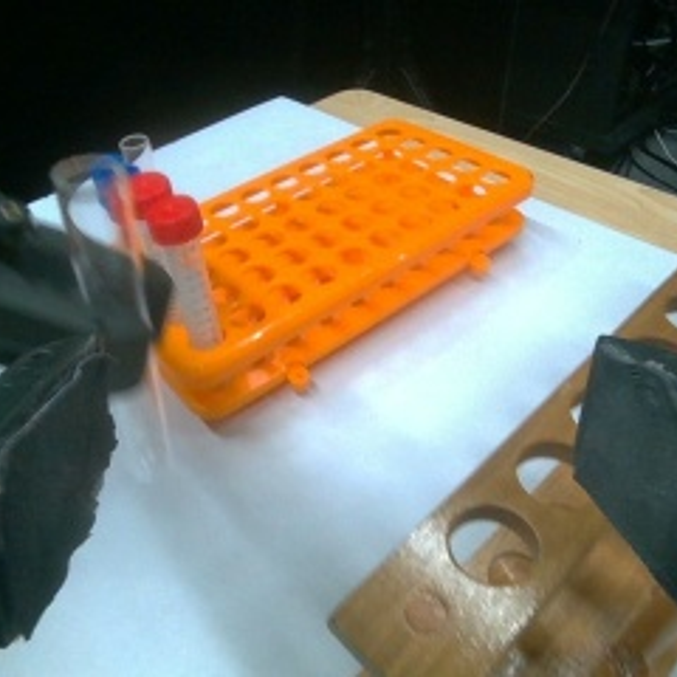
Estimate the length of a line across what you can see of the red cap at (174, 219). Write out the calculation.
Real span ≈ 1.9 cm
Opposite edges: (174, 196), (174, 244)
Span in pixels = 244 - 196 = 48 px
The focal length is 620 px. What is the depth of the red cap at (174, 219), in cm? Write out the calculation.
Distance = focal length × real span / span in pixels = 620 × 1.9 / 48 = 24.5 cm
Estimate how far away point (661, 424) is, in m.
0.07
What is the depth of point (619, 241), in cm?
38.1
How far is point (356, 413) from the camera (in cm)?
30.4
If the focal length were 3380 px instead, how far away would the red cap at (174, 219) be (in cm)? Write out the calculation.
Distance = focal length × real span / span in pixels = 3380 × 1.9 / 48 = 133.8 cm
